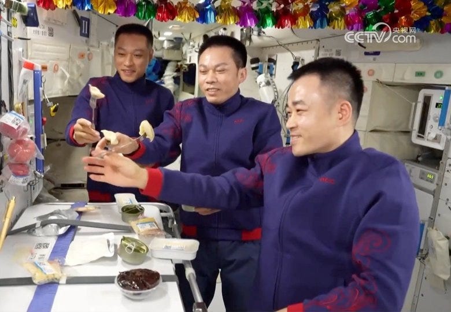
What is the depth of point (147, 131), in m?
1.540
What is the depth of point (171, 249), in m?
1.439
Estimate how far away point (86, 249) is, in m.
1.407
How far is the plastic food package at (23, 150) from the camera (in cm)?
155.1
